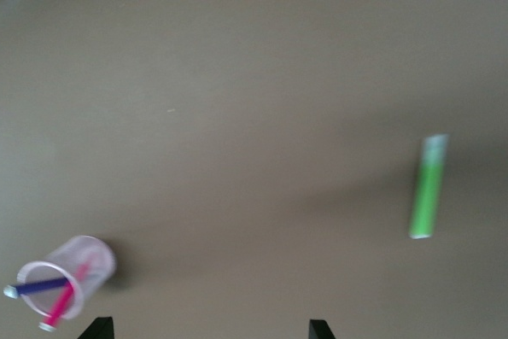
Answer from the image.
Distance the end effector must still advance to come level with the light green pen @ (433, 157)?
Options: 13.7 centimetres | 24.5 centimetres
24.5 centimetres
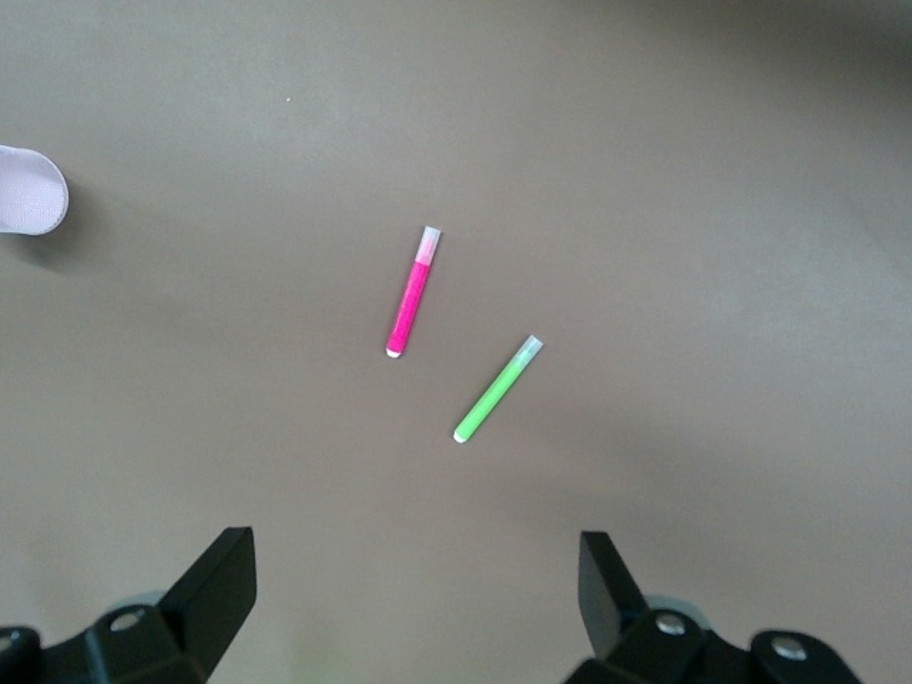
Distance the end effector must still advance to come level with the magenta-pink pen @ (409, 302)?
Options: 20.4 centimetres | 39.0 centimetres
39.0 centimetres
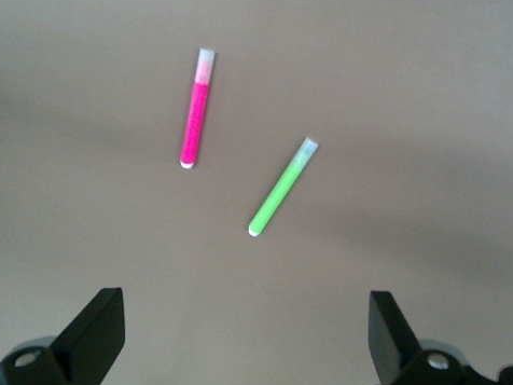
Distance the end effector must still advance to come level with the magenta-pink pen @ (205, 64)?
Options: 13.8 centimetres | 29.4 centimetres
29.4 centimetres
